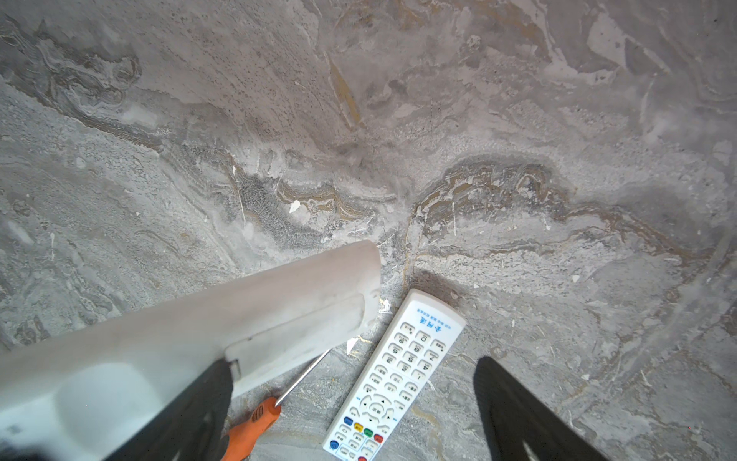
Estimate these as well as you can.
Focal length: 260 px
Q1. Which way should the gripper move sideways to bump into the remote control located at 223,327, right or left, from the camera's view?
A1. left

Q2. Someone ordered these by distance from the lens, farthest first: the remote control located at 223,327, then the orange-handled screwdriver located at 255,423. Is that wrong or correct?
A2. wrong

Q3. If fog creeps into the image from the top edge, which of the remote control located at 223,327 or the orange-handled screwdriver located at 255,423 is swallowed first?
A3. the remote control

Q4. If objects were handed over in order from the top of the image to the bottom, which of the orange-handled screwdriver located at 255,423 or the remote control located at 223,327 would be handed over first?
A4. the remote control

